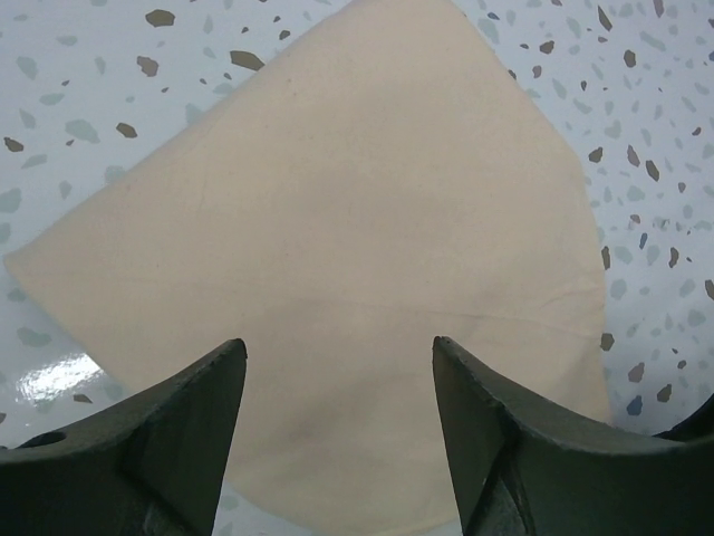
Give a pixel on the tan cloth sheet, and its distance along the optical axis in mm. (335, 223), 297 mm
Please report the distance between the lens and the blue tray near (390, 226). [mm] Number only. can't see any blue tray
